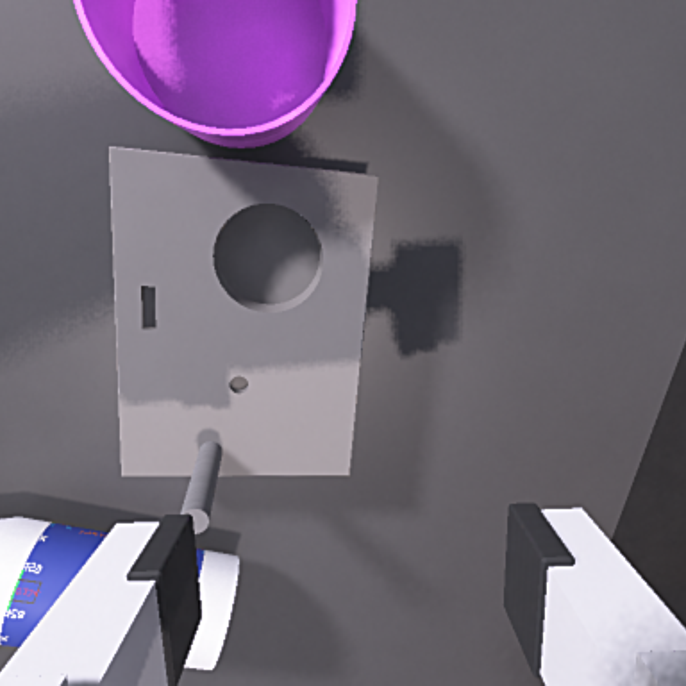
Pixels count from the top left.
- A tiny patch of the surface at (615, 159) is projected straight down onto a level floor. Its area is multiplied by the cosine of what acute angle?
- 0°.
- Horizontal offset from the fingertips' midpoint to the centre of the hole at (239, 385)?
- 1 inch.
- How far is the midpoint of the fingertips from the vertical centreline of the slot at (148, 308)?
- 3 inches.
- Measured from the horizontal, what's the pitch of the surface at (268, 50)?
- 0°.
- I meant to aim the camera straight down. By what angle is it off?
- 18°.
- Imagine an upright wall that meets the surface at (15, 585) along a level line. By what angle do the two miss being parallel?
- 52°.
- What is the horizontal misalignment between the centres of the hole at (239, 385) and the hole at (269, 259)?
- 2 inches.
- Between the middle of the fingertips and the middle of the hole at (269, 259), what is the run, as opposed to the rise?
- 2 inches.
